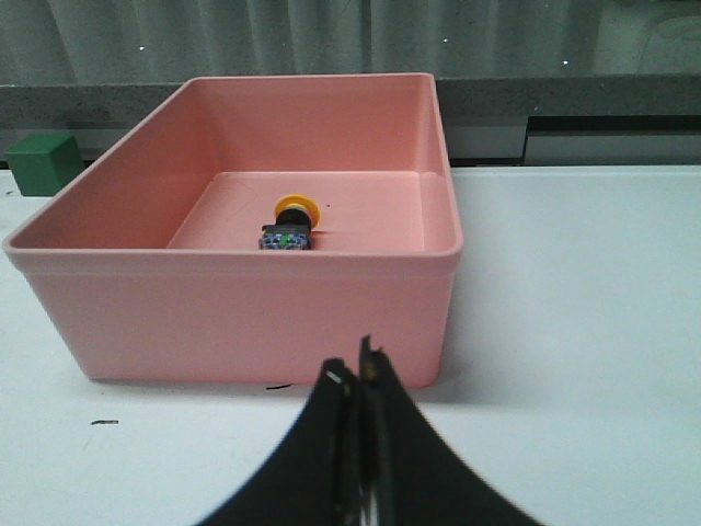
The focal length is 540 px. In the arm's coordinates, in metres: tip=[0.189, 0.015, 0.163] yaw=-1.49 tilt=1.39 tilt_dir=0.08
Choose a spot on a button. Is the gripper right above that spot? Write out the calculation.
Button: at (289, 224)
Where the gripper would land: below the picture
Offset right in the picture ≈ -0.056 m
Offset up in the picture ≈ 0.291 m
Picture right, in the arm's axes = (cos(yaw), sin(yaw)) = (cos(-1.49), sin(-1.49)) = (0.081, -0.997)
Picture up, in the arm's axes = (-sin(yaw), cos(yaw)) = (0.997, 0.081)
Move = offset right * picture right + offset up * picture up = -0.056 * (0.081, -0.997) + 0.291 * (0.997, 0.081) = (0.286, 0.079) m
Target = tip + move = (0.189, 0.015) + (0.286, 0.079) = (0.475, 0.094) m
Length of the move = sqrt(0.286^2 + 0.079^2) = 0.297 m
Lined up (within 0.02 m)? 0.297 >= 0.02, so no
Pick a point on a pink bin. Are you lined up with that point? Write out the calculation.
Pink bin: at (236, 301)
Where the gripper would land: below the picture
Offset right in the picture ≈ -0.067 m
Offset up in the picture ≈ 0.144 m
Picture right, in the arm's axes = (cos(yaw), sin(yaw)) = (cos(-1.49), sin(-1.49)) = (0.081, -0.997)
Picture up, in the arm's axes = (-sin(yaw), cos(yaw)) = (0.997, 0.081)
Move = offset right * picture right + offset up * picture up = -0.067 * (0.081, -0.997) + 0.144 * (0.997, 0.081) = (0.138, 0.078) m
Target = tip + move = (0.189, 0.015) + (0.138, 0.078) = (0.327, 0.093) m
Length of the move = sqrt(0.138^2 + 0.078^2) = 0.159 m
Lined up (within 0.02 m)? 0.159 >= 0.02, so no
